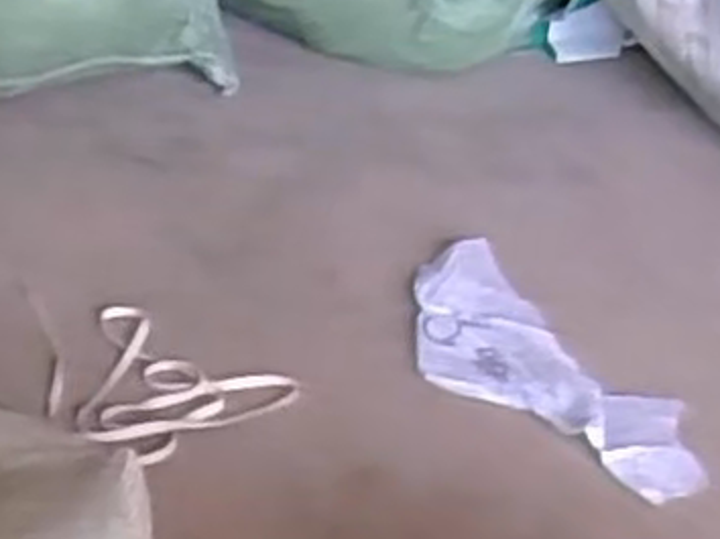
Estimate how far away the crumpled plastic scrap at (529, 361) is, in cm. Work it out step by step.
Edges: (419, 269), (691, 497)
Real span ≈ 26.8 cm
Span in the image = √((691 - 419)² + (497 - 269)²) = 355 px
Focal length ≈ 1440 px
Depth = focal length × real span / span in the image = 1440 × 26.8 / 355 = 108.7 cm
